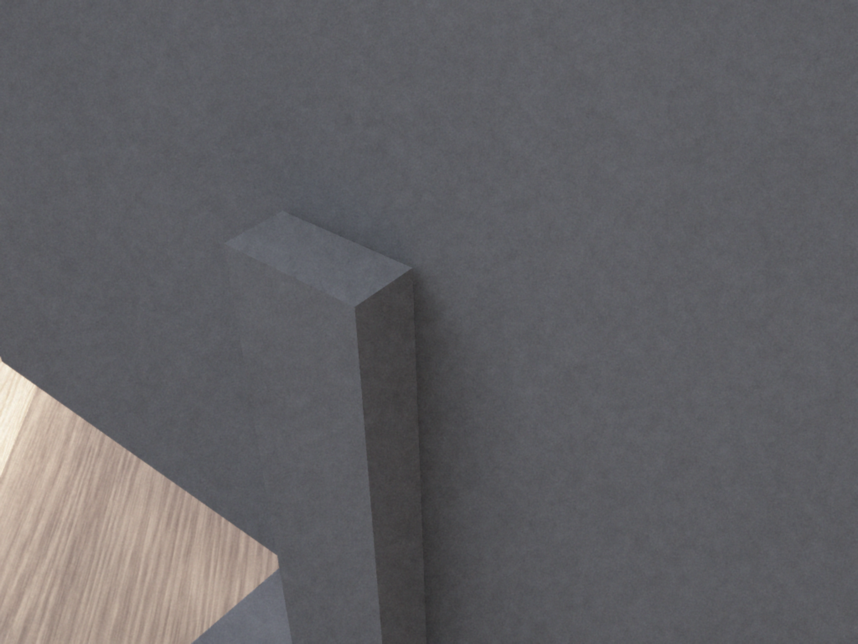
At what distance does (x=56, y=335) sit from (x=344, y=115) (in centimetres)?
28.5

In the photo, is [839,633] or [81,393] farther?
[81,393]

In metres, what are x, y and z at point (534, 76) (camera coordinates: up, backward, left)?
(0.057, -0.229, -0.025)

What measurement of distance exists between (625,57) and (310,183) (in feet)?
0.401

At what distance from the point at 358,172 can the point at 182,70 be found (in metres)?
0.078

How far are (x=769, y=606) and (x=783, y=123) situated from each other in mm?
135

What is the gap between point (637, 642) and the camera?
308 millimetres

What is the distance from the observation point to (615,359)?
25.5cm

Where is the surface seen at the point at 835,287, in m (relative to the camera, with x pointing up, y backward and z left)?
(0.007, -0.205, -0.085)

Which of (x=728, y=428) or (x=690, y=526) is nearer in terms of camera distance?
(x=728, y=428)

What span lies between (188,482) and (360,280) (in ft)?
0.778

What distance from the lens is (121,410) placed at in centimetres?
49.2

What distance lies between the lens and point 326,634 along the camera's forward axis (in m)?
0.394

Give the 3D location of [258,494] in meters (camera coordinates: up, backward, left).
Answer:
(-0.076, -0.435, 0.076)

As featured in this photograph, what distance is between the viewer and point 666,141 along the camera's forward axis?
214mm

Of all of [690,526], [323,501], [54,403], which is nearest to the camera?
[690,526]

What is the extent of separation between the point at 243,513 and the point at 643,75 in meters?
0.313

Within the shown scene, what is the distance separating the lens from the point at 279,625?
510 mm

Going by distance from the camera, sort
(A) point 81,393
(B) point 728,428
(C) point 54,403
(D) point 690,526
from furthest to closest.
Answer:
1. (C) point 54,403
2. (A) point 81,393
3. (D) point 690,526
4. (B) point 728,428

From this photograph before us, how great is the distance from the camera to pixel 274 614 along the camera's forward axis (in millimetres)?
516

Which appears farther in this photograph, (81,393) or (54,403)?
(54,403)

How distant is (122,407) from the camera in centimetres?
48.8

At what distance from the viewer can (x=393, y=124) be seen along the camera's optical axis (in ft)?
0.876
